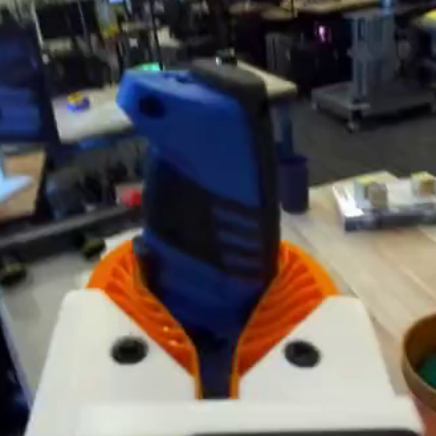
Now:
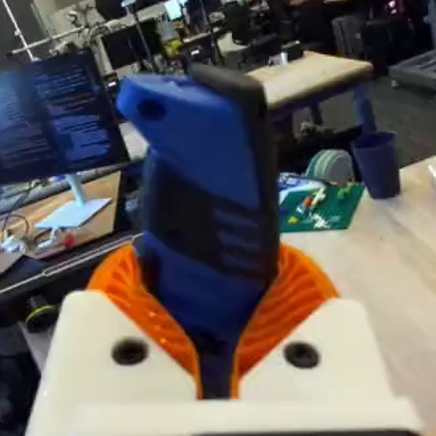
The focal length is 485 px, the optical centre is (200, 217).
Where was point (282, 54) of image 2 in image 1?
[217, 59]
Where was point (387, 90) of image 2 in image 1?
[306, 112]
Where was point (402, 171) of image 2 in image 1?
[311, 191]
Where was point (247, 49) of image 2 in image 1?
[182, 47]
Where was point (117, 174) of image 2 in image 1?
[40, 152]
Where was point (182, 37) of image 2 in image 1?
[120, 22]
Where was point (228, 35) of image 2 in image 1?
[166, 29]
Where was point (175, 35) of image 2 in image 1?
[113, 17]
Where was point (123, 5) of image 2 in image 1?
out of view
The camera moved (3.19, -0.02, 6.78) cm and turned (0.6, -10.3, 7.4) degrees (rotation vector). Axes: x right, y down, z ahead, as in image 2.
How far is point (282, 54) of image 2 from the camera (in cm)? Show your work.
In image 1: (217, 59)
Lens distortion: small
With the camera's turn undone = (217, 59) rotated by (-0.6, 10.3, -7.4) degrees = (285, 55)
Shift in x = 285 - 282 = 3 px, too small to triangulate
Depth: about 272.4 cm
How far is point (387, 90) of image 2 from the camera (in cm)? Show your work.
In image 1: (306, 112)
Lens distortion: small
With the camera's turn undone = (306, 112) rotated by (-0.6, 10.3, -7.4) degrees = (386, 92)
Shift in y = 92 - 90 = 2 px, too small to triangulate
Depth: about 403.7 cm
